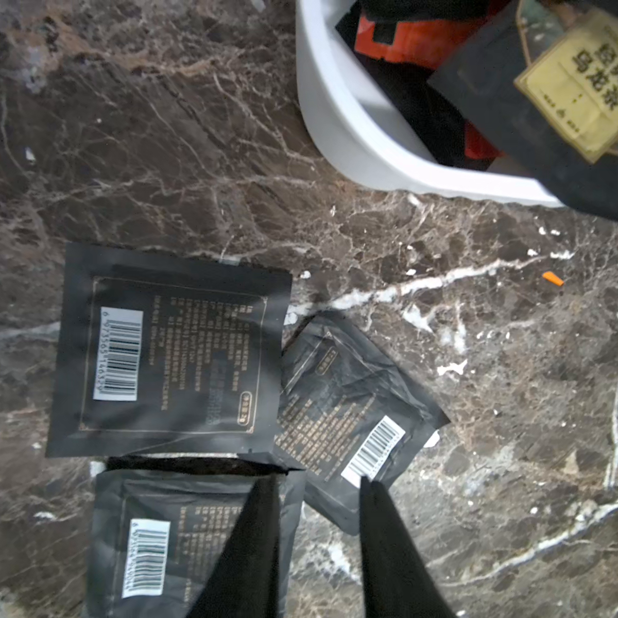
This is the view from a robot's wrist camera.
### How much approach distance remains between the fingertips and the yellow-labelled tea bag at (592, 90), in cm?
7

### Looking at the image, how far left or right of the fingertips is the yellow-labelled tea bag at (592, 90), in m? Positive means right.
+0.09

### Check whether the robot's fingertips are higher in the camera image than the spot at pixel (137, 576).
yes

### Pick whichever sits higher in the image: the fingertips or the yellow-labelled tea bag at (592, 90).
the yellow-labelled tea bag at (592, 90)

